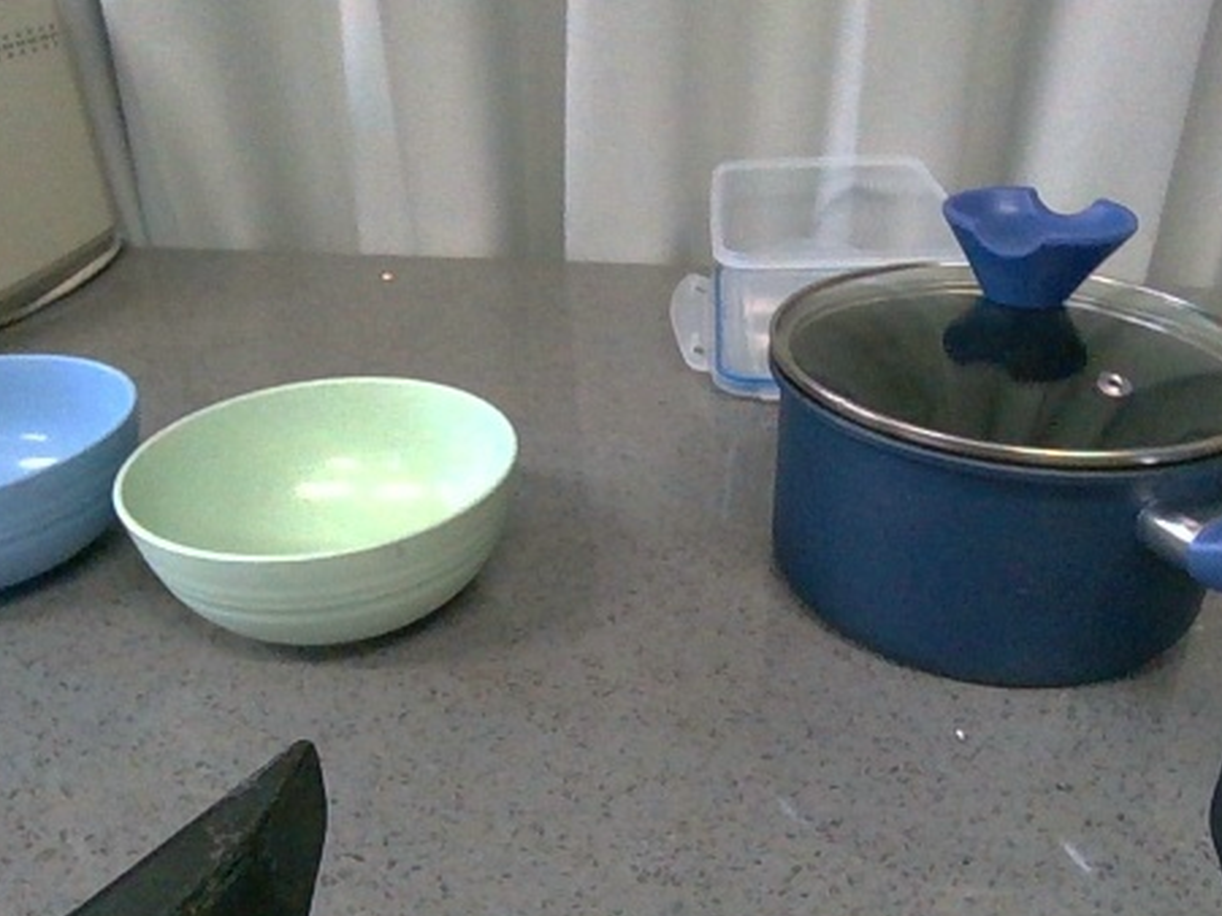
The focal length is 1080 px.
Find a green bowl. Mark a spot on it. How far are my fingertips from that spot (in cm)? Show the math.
Where the fingertips would meet: pixel (744, 773), depth ≈ 10.0 cm
Green bowl: pixel (307, 510), depth ≈ 42.1 cm
Forward = object depth - fingertip depth = 42.1 - 10.0 = 32.1 cm
Right of the fingertips ≈ -14.5 cm
Down from the fingertips ≈ -3.0 cm
Total distance = √(forward² + right² + down²) = √(32.1² + (-14.5)² + (-3.0)²) = 35.4 cm
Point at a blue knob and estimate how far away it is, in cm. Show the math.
Location: (1033, 253)
Edges: (963, 247), (1114, 247)
Apparent size = 1114 - 963 = 151 px
Actual size ≈ 4.5 cm
Depth = focal length · actual size / apparent size = 1080 · 4.5 / 151 = 32.2 cm
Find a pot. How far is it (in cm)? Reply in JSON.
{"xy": [1012, 470], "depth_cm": 30.1}
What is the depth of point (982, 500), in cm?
31.2
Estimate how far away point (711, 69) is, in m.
0.692
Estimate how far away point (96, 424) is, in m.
0.441
